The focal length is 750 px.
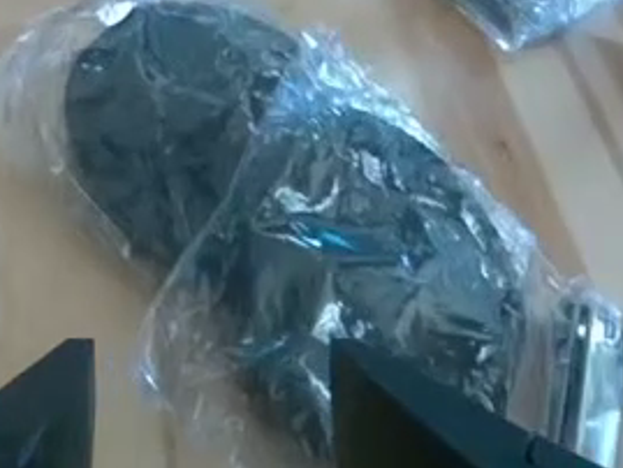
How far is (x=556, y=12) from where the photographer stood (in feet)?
1.03

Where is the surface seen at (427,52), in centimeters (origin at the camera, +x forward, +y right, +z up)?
(26.7, 3.7, 6.1)

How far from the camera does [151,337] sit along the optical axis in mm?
151

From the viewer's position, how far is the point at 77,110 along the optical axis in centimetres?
16.1

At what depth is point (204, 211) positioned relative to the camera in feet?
0.53

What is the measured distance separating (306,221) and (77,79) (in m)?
0.06

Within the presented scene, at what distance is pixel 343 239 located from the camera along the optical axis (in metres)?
0.17

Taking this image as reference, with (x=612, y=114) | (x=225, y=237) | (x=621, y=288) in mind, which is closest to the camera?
(x=225, y=237)

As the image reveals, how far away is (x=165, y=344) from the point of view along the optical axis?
151mm

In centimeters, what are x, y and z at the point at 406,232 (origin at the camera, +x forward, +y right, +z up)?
(17.9, 2.1, 0.0)

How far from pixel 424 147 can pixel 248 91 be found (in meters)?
0.05

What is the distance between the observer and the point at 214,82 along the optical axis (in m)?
0.18

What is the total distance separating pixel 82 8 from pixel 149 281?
84 mm

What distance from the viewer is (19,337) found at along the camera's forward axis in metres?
0.14

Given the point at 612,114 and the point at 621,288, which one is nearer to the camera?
the point at 621,288

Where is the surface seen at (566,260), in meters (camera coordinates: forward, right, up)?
(0.235, 0.071, -0.008)

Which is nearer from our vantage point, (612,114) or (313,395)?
(313,395)

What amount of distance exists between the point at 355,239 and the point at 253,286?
0.03 m

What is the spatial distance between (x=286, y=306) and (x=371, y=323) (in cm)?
2.0

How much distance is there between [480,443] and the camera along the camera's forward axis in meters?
0.08

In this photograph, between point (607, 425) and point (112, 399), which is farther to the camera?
point (607, 425)

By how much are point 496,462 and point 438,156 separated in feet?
0.46

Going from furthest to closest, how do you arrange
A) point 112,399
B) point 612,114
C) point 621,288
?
point 612,114, point 621,288, point 112,399
